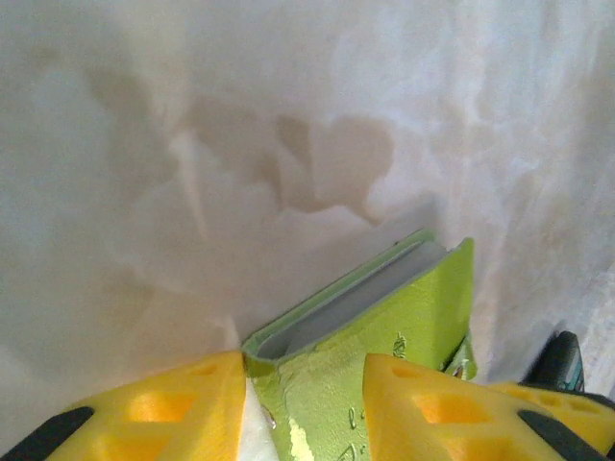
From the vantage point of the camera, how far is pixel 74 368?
0.239ft

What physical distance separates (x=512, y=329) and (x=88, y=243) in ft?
0.70

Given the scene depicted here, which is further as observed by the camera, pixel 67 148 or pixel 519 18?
pixel 519 18

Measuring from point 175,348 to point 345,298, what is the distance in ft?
0.16

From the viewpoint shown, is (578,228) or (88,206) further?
(578,228)

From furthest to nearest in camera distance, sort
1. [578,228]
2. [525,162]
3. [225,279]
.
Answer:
1. [578,228]
2. [525,162]
3. [225,279]

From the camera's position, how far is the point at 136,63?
2.49 inches

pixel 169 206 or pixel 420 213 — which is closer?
pixel 169 206

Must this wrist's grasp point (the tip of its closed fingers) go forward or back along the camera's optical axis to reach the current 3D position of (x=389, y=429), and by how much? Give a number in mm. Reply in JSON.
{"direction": "back", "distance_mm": 24}

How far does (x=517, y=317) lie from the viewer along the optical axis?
0.672 ft

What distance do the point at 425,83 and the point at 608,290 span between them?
1.031 feet

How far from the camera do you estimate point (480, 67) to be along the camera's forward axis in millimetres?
118

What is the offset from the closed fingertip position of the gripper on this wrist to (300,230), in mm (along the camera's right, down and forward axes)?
(-1, -35, 2)

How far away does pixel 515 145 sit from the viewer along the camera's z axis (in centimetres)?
14.6

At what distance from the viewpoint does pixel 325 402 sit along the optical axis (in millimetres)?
99

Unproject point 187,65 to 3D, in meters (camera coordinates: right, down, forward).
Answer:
(-0.021, -0.030, 0.068)

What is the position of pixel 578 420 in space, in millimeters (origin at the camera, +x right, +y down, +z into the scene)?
(110, 74, 148)

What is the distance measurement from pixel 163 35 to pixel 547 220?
0.637 feet

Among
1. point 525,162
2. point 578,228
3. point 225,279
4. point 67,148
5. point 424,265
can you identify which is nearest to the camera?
point 67,148

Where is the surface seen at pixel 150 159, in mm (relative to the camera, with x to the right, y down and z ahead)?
(-28, -14, 69)

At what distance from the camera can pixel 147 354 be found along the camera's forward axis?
81 mm

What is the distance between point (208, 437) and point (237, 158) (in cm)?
5.2

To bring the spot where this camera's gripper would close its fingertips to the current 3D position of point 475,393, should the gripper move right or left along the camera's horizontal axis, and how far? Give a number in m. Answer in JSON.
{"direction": "right", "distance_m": 0.031}

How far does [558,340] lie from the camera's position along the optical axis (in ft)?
0.83

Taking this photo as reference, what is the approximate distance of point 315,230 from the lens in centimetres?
9.8

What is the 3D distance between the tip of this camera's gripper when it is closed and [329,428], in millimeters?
24

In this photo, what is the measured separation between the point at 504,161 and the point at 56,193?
0.15 m
